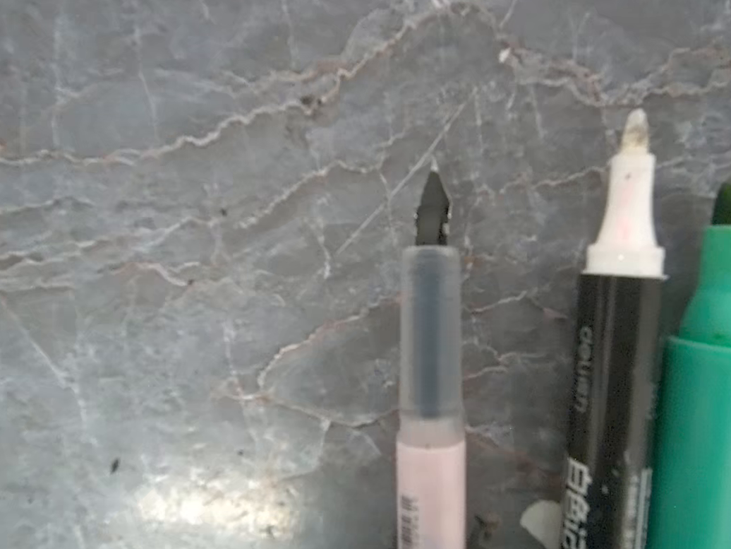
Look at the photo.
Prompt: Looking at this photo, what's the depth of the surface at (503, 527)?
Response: 9.1cm, roughly.

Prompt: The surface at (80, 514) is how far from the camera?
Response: It's about 10.2cm away.

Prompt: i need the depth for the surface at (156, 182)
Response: That's 9.8cm.

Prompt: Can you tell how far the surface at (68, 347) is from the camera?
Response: 10.1cm.

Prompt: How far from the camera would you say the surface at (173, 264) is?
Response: Somewhere near 9.8cm.

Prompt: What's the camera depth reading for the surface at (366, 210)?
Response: It's 9.3cm away.

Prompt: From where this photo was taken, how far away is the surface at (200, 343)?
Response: Somewhere near 9.8cm.

